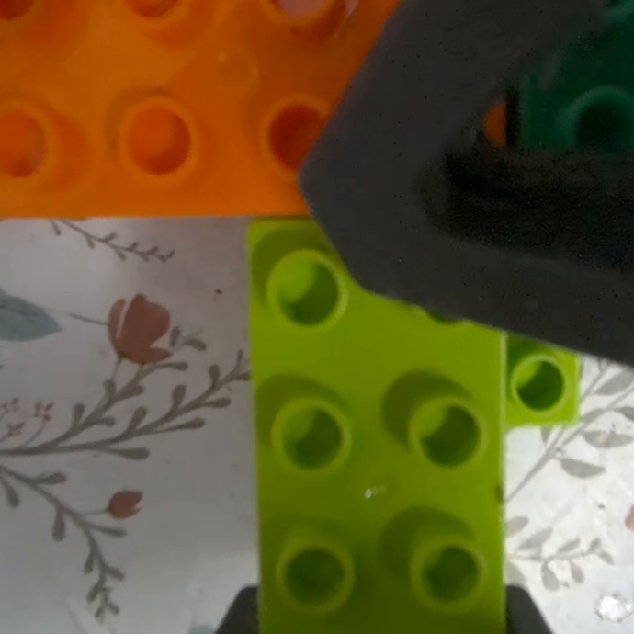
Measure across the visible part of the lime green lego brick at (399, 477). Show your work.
Actual size ≈ 2.9 cm
Edges: (258, 482), (501, 475)
Size in pixels = √((501 − 258)² + (482 − 475)²) = 243 px
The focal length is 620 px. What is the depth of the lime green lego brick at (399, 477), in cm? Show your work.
Depth = focal length × actual size ÷ size in pixels = 620 × 2.9 ÷ 243 = 7.4 cm
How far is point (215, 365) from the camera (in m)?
0.11
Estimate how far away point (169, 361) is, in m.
0.11
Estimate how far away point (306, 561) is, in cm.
7.4
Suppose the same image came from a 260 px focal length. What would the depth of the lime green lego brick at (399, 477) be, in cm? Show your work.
Depth = focal length × actual size ÷ size in pixels = 260 × 2.9 ÷ 243 = 3.1 cm
